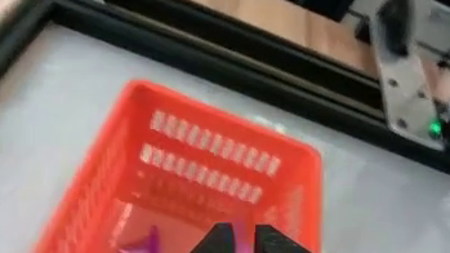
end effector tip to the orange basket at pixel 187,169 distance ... 0.146 metres
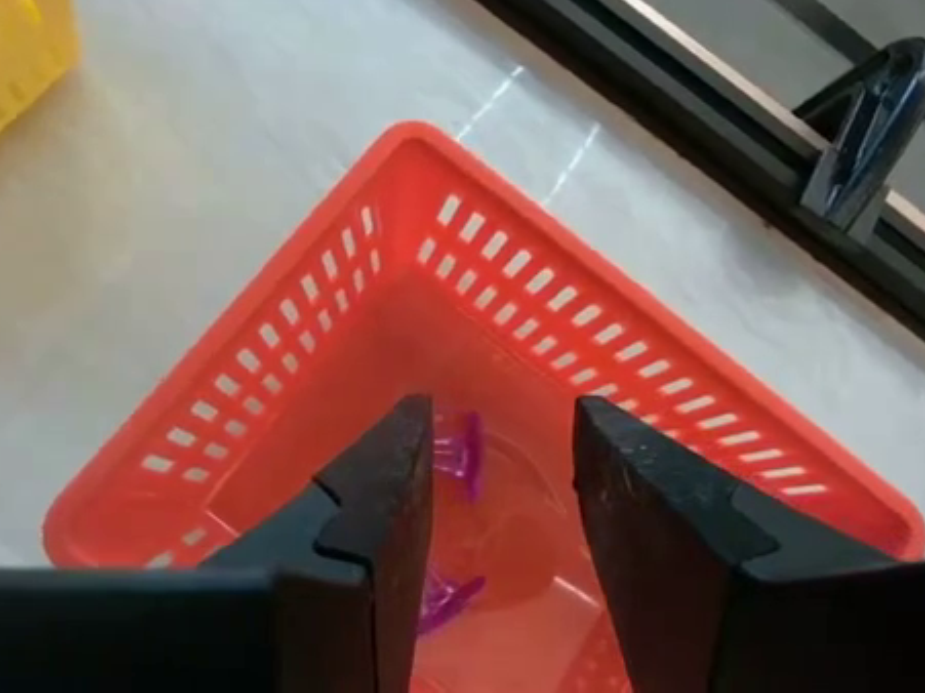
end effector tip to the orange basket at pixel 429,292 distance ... 0.092 metres
